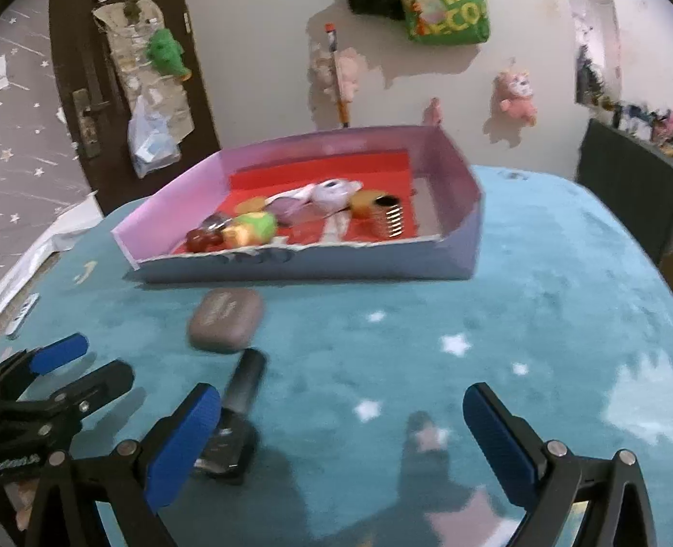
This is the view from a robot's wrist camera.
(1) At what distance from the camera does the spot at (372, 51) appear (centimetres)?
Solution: 96.9
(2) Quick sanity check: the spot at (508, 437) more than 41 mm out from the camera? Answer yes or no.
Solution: yes
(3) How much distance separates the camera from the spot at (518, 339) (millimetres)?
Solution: 150
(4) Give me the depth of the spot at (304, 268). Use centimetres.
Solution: 20.8
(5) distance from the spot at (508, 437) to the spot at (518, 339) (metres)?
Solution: 0.102
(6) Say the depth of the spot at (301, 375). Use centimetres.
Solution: 15.8
